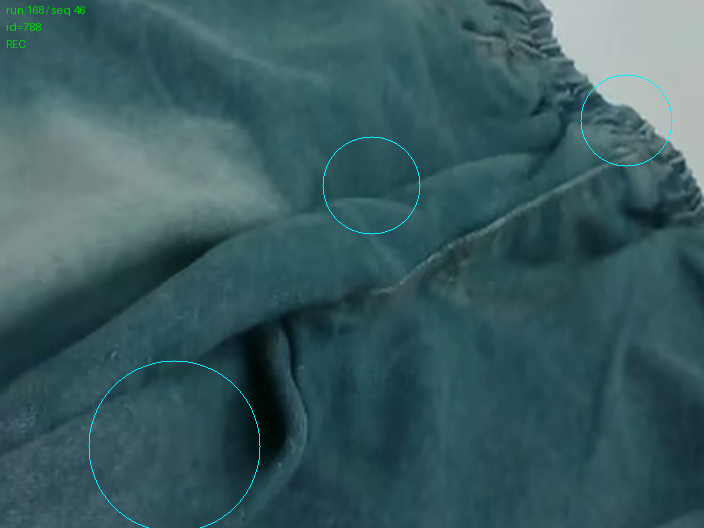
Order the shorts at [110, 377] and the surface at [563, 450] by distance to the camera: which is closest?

shorts at [110, 377]

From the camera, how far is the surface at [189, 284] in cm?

31.4

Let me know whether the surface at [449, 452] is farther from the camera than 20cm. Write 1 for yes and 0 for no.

1

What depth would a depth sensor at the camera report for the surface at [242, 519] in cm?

29.3

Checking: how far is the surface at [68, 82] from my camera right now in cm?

39.3

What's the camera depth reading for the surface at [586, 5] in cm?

72.5

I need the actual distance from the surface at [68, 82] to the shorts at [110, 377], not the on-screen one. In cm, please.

13.4

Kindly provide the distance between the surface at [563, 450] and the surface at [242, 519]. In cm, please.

12.5

